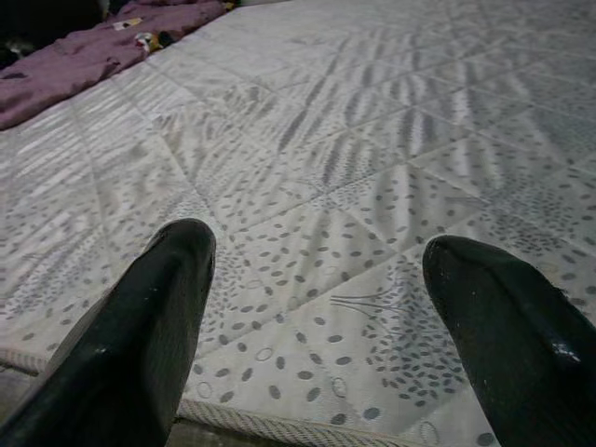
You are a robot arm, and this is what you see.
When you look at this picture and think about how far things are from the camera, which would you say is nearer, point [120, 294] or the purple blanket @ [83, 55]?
point [120, 294]
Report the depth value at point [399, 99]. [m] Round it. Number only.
0.51
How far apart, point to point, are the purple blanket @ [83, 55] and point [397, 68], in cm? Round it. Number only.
83
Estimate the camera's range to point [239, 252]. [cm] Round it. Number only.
31
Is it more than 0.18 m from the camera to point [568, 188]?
yep
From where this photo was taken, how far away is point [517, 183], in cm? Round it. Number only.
33
